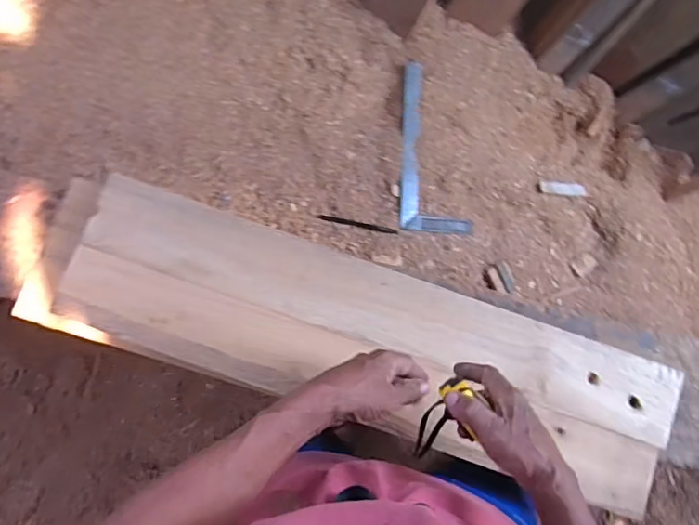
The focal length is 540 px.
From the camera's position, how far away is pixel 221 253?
2.302 ft

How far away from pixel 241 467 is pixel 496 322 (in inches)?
14.67

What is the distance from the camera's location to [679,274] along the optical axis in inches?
42.82

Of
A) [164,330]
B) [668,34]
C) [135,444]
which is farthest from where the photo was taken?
[135,444]

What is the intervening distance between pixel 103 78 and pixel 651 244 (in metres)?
1.050

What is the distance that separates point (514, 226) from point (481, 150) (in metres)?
0.151

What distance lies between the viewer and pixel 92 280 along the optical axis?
28.55 inches

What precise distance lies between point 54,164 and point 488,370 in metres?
0.832

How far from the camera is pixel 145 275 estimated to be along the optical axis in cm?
71.9

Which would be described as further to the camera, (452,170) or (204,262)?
(452,170)

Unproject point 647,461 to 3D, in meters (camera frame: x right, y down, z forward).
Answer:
(0.377, 0.251, 0.644)

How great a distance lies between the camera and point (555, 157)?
1024 millimetres

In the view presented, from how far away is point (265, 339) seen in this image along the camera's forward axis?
0.702 m

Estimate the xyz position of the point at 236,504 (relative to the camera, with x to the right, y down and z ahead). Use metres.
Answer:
(-0.093, 0.201, 0.458)

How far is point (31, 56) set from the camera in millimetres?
985

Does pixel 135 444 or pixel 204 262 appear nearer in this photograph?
pixel 204 262

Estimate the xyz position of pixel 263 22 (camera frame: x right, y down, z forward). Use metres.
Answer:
(-0.149, -0.425, 0.982)

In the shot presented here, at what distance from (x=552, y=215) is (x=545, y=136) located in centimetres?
16.4

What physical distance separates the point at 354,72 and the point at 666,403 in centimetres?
72.9

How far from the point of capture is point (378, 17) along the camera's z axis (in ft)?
3.225

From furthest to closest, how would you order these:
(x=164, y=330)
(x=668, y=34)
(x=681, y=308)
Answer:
(x=681, y=308)
(x=668, y=34)
(x=164, y=330)

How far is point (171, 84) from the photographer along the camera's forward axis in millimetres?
970

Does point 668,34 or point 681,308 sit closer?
point 668,34
